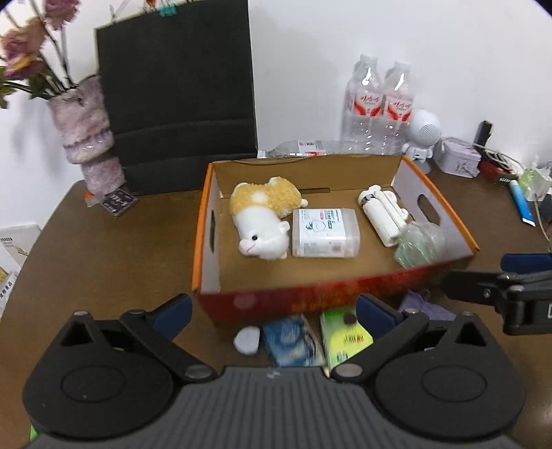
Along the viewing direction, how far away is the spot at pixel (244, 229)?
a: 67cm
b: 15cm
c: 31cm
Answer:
c: 31cm
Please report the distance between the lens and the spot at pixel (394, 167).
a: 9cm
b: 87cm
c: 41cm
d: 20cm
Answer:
c: 41cm
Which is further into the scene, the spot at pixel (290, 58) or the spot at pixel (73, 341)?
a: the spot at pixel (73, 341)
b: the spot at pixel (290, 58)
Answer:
b: the spot at pixel (290, 58)
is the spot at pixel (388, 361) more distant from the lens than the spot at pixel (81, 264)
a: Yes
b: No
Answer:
b: No
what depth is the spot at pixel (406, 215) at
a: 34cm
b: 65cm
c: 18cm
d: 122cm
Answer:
a: 34cm
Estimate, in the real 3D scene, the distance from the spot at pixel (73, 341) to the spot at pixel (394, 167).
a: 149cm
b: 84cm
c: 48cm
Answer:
c: 48cm
